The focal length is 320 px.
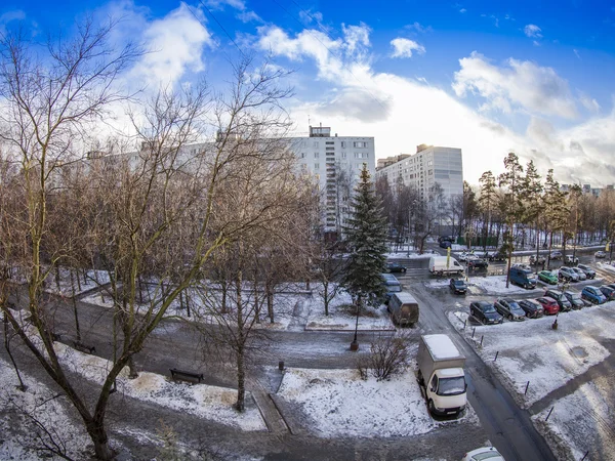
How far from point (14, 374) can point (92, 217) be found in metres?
7.71

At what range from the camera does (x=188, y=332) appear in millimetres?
17594

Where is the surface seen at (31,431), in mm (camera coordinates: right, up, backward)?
(-8492, -6192, -9938)

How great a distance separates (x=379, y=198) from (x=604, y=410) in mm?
14614

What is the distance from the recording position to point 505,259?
41531 mm

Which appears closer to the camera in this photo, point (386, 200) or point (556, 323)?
point (556, 323)

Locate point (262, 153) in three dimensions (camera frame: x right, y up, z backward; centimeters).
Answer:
(-95, 165, -690)

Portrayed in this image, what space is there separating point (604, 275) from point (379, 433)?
3796 centimetres

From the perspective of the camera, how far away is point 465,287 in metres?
26.6

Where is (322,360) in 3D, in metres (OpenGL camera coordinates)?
(0.71, -6.19, -15.44)

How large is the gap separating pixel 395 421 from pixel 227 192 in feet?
31.9

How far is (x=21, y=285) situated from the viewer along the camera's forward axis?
8.19 m

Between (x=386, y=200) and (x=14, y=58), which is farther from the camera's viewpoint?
(x=386, y=200)

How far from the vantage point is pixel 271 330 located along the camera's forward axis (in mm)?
18672

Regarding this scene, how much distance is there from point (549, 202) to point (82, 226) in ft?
144

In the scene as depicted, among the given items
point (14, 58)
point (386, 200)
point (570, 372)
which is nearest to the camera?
point (14, 58)

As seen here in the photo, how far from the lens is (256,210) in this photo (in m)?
7.90

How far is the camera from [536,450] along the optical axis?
33.0 ft

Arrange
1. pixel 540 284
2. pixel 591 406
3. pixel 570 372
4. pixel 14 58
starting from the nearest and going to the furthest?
pixel 14 58 → pixel 591 406 → pixel 570 372 → pixel 540 284

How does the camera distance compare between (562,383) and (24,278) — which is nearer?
(24,278)

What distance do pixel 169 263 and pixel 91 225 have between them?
324cm

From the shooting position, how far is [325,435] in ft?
34.3

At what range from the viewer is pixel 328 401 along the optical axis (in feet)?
40.0
